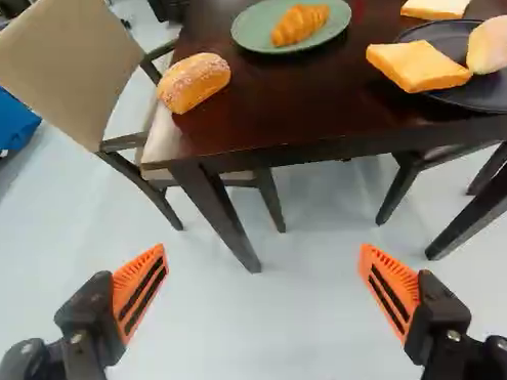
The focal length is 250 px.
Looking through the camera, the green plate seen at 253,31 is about 53.1 centimetres away.
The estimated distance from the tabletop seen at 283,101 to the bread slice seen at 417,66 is 19.9 centimetres.
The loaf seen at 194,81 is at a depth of 40.4 centimetres.
